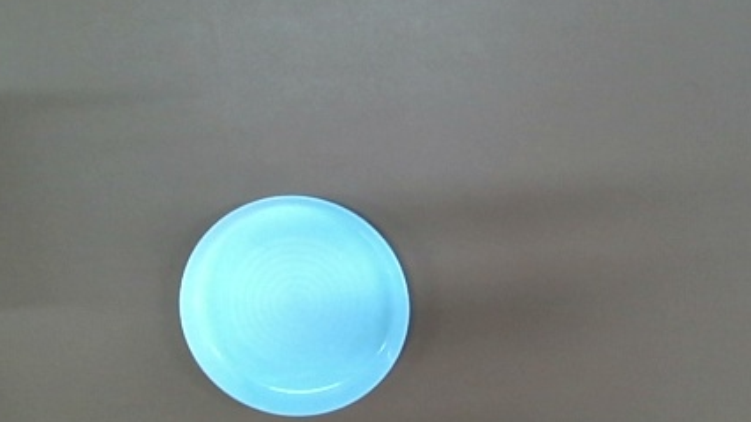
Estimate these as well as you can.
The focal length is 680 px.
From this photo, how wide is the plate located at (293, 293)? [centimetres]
18.5
